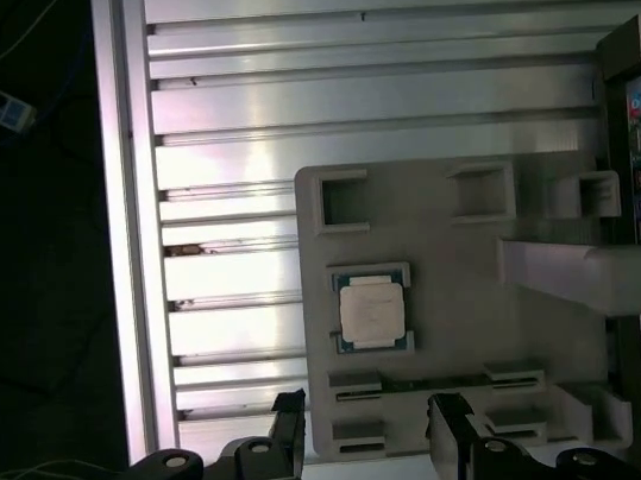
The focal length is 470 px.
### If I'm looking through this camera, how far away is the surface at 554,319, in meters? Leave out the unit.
0.332

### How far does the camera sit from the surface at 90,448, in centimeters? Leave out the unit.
119.2

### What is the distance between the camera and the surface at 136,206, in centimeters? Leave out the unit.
34.6

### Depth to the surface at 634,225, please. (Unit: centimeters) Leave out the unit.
31.7

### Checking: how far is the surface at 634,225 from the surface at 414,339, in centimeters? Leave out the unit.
17.4

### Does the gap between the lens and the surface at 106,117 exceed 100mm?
yes

